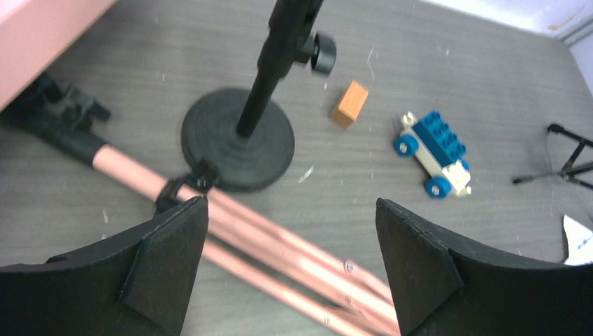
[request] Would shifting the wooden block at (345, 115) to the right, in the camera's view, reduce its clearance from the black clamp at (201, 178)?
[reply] no
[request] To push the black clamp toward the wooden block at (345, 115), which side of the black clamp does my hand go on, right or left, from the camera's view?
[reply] left
